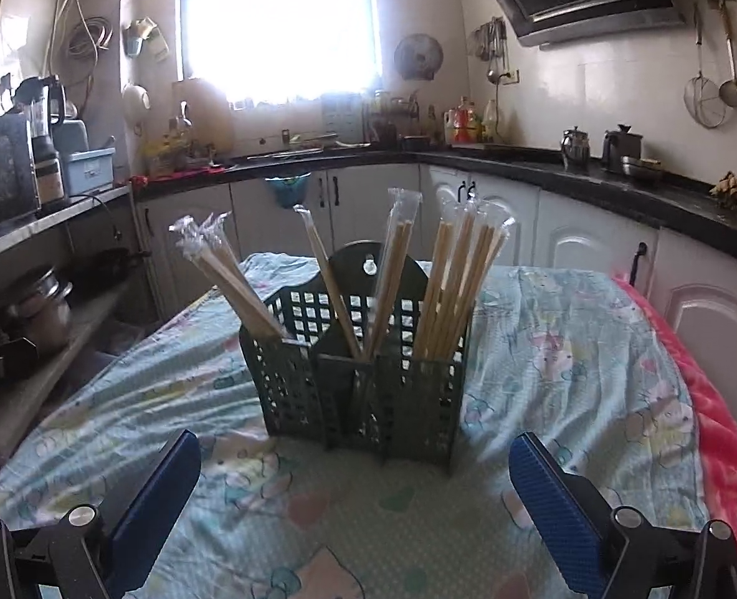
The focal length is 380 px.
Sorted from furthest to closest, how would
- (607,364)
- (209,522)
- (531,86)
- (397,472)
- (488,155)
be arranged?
(531,86) > (488,155) > (607,364) > (397,472) > (209,522)

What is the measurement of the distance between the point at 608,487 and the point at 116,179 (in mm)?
1781

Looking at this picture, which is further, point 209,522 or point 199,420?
point 199,420

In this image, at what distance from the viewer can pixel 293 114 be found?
191.8 centimetres

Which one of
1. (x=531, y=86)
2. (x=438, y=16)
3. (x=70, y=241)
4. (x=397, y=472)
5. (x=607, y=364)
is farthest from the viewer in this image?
(x=438, y=16)

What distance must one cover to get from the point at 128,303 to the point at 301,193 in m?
0.89

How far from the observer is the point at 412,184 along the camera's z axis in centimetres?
165.7

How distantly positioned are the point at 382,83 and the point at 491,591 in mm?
2257

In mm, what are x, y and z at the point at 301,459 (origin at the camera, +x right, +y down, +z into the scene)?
(-57, 136, 304)

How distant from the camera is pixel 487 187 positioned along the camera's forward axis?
1142 millimetres

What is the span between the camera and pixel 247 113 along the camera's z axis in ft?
6.13

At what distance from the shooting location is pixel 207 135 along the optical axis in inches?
70.95

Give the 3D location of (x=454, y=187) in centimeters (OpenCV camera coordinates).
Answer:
(32.1, -42.1, 136.6)

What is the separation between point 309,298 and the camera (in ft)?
1.16

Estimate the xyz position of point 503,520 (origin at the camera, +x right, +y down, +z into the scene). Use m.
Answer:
(0.100, 0.157, 0.231)

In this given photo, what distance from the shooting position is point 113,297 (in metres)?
1.12

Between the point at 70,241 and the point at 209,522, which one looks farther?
the point at 70,241

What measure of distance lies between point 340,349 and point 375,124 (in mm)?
1914

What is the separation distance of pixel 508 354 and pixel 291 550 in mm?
324

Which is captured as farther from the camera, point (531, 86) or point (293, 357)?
point (531, 86)

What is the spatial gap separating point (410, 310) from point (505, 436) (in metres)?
0.14

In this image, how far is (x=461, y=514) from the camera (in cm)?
24.2

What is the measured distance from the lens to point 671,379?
1.098ft
